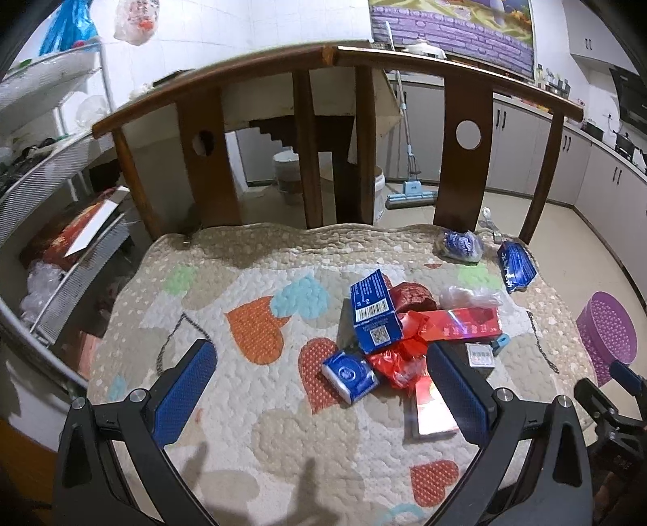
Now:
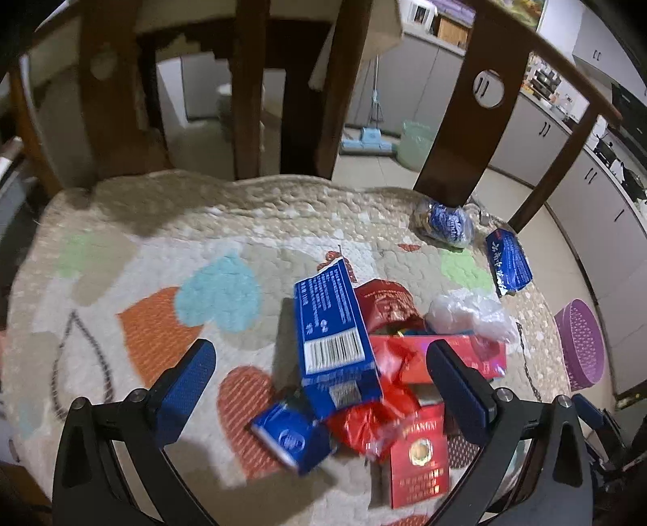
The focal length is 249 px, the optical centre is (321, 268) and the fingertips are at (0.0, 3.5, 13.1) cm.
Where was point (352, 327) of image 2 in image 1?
[383, 298]
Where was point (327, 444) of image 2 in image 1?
[371, 377]
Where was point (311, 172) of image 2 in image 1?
[358, 221]
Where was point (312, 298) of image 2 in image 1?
[361, 290]
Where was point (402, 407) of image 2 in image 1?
[420, 350]
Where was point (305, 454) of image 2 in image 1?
[355, 383]
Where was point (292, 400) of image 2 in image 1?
[348, 350]
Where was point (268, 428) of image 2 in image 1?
[331, 366]
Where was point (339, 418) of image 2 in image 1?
[377, 355]
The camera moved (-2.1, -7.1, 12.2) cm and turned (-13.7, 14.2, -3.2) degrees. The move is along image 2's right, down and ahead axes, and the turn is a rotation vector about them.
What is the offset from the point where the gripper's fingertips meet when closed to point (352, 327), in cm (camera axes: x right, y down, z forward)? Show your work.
In image 1: (383, 298)
Lens distortion: small
Without the rotation = (383, 298) rotated by (13.7, -14.2, 3.2) degrees = (320, 240)
Shift in y = 240 - 327 = -87 px
Pixels from centre = 240 - 268 = -28 px
Depth = (focal length * move down - pixels from centre * move ahead) / shift = (249 * (-7.1) - (-28) * 12.2) / (-87) = (-1767.9 - (-341.6)) / (-87) = -1426.3 / (-87) = 16.4 cm
Right of the camera = (x - centre x) * depth / focal length = (352 - 321) * 16.4 / 249 = 2.0 cm
Down from the camera = (y - centre y) * depth / focal length = (327 - 268) * 16.4 / 249 = 3.9 cm
From the fingertips = (right, down, depth) - fingertips = (2.0, 3.9, 16.4) - (0.0, 3.5, 13.1) = (2.0, 0.4, 3.3) cm
Between the fingers? no
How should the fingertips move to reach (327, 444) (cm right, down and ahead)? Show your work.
In image 1: (371, 377)
Lens distortion: too large to triangulate
Estimated depth ~ 14.5 cm
Right of the camera ~ 0.4 cm
Down from the camera ~ 12.5 cm
From the fingertips = (right, down, depth) - fingertips = (0.4, 12.5, 14.5) - (0.0, 3.5, 13.1) = (0.4, 9.0, 1.4) cm
Between the fingers? no
